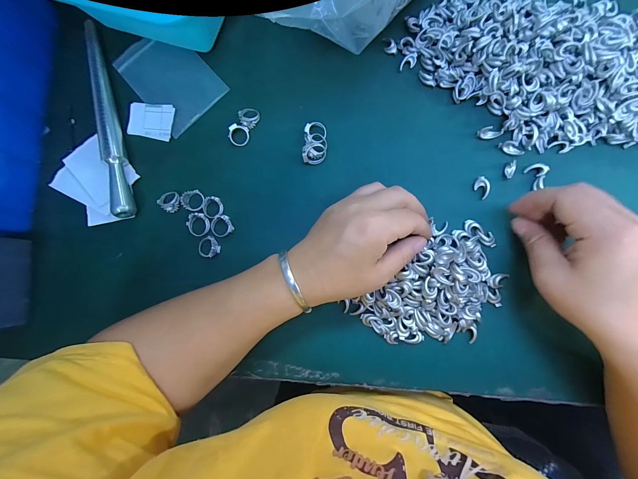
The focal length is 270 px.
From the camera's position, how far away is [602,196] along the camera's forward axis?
0.190 metres

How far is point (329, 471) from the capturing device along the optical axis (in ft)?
0.511

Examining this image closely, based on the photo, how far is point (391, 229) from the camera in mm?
201

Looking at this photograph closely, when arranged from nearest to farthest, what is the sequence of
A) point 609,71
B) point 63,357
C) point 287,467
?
1. point 287,467
2. point 63,357
3. point 609,71

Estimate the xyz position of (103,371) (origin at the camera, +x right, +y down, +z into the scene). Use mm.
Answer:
(-142, 87, 181)

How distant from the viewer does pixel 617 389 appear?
19.8 centimetres

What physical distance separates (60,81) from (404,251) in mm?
418

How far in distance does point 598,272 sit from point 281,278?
211 mm

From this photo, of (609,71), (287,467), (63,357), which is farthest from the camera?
(609,71)

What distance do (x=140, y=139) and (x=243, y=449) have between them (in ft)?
1.028

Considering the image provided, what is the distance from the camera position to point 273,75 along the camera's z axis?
297 mm

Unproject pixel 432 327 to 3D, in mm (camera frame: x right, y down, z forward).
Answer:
(102, 79, 247)

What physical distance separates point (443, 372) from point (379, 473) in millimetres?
114

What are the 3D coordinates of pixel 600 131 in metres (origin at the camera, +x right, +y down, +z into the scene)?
(0.255, -0.098, 0.249)

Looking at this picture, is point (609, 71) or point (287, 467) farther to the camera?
point (609, 71)

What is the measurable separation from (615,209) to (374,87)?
222mm

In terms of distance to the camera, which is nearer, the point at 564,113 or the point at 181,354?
the point at 181,354

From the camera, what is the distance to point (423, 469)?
0.176m

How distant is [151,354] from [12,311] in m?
0.254

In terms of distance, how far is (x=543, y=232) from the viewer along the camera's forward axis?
0.725 feet

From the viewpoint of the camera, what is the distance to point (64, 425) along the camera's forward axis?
14.0cm

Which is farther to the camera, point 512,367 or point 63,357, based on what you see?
point 512,367

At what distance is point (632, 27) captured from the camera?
244 millimetres
